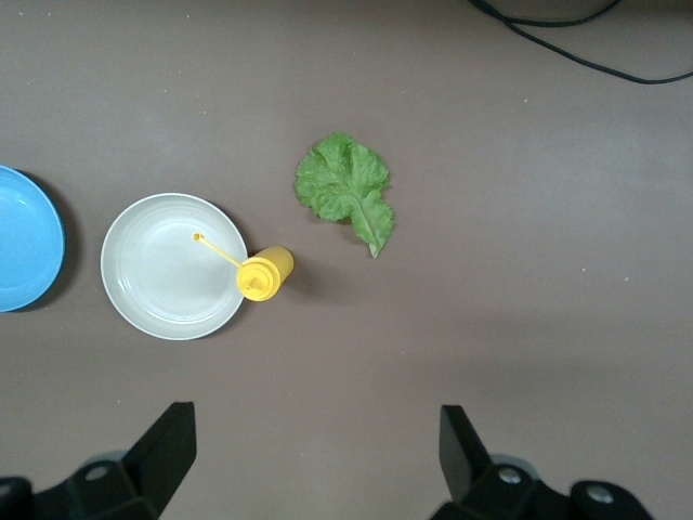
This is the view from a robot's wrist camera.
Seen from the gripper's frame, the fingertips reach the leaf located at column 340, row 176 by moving 0.3 centimeters to the right, 12.7 centimeters up and 41.3 centimeters forward.
